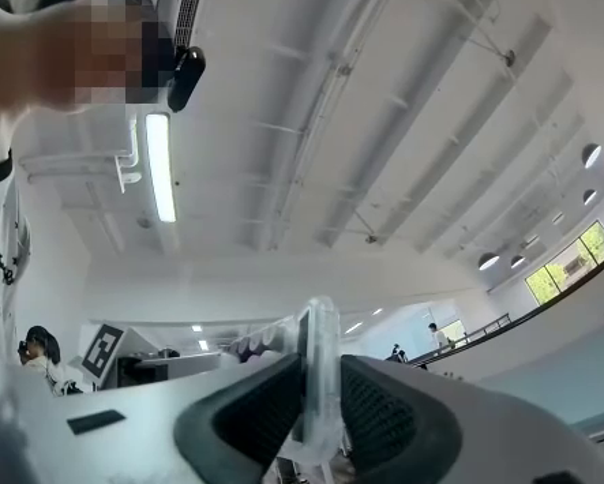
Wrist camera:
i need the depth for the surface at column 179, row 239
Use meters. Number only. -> 2.98
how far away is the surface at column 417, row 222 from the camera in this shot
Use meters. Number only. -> 4.28
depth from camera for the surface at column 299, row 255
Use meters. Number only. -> 3.67
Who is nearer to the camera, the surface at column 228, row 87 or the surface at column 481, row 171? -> surface at column 228, row 87
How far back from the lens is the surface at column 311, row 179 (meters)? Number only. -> 2.87
